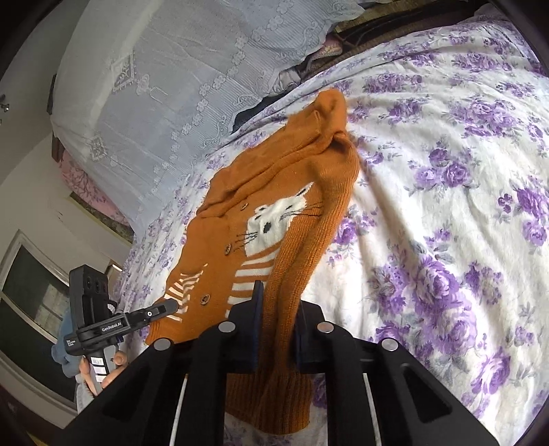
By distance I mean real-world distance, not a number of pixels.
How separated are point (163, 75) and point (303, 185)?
74.7cm

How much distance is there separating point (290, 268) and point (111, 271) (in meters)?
1.851

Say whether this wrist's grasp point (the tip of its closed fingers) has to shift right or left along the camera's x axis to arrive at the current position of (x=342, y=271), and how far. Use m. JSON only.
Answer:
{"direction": "right", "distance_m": 0.040}

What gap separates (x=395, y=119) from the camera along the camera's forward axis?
0.163 metres

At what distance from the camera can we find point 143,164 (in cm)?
80.8

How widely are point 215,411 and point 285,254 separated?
10.2 centimetres

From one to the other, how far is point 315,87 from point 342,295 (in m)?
0.371

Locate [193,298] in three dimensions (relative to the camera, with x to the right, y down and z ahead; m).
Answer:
(-0.083, 0.065, 0.194)

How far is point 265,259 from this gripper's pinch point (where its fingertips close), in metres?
0.034

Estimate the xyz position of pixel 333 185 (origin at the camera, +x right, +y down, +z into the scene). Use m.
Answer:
(0.042, -0.036, 0.151)

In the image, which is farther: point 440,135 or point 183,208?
point 183,208

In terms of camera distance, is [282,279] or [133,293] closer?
[282,279]

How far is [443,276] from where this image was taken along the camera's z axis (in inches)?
3.03

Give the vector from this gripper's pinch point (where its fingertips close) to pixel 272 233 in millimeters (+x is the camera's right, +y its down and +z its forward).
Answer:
(-4, -36, 38)

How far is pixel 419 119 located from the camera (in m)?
0.137

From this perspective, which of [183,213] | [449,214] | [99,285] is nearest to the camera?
[449,214]

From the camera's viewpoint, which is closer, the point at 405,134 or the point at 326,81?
the point at 405,134

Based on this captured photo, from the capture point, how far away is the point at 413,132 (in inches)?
5.40

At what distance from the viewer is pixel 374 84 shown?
0.219 meters

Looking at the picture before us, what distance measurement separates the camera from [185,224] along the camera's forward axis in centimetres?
42.0

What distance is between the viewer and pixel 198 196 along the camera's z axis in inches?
18.41

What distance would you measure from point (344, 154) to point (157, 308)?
0.873 ft

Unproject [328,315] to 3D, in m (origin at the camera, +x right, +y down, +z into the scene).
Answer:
(0.031, 0.048, 0.116)

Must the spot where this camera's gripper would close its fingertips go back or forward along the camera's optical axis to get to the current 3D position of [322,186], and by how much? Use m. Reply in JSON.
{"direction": "forward", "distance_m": 0.034}

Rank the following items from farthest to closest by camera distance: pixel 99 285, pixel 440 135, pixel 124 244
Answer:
pixel 124 244
pixel 99 285
pixel 440 135

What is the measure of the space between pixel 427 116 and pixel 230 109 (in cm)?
66.1

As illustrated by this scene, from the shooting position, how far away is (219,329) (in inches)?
3.03
